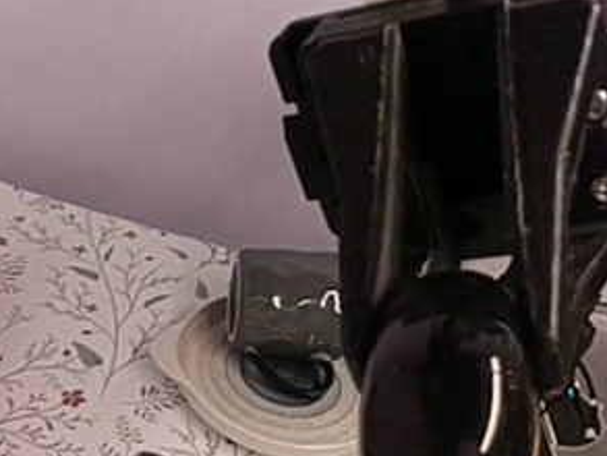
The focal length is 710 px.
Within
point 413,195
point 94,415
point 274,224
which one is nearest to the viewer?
point 413,195

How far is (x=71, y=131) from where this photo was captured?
0.740 m

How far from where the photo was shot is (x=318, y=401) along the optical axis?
1.807 ft

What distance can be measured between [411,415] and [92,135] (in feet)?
2.341

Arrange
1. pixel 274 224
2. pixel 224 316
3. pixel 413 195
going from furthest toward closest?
pixel 274 224
pixel 224 316
pixel 413 195

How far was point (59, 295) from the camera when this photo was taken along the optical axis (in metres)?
0.596

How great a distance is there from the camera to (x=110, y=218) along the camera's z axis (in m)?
0.721

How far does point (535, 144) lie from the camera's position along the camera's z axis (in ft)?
0.383

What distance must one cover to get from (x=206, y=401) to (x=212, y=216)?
301 mm

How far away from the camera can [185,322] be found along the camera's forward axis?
56.8 cm

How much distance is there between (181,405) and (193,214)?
0.950 ft

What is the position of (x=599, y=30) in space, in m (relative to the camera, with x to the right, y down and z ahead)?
(0.059, -0.039, 0.128)

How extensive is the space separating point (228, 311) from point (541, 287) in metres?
0.503

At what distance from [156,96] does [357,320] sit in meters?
0.643

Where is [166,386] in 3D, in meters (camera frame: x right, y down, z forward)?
(-0.107, 0.124, 0.539)

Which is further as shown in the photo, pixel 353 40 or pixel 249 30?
pixel 249 30

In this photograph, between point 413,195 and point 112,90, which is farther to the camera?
point 112,90

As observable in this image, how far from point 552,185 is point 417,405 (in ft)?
0.163

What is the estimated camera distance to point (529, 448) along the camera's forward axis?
0.079 m

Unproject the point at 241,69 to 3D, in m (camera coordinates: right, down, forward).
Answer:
(-0.063, -0.156, 0.691)

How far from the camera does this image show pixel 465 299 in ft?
0.313

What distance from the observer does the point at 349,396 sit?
564mm

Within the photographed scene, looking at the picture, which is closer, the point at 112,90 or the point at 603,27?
the point at 603,27
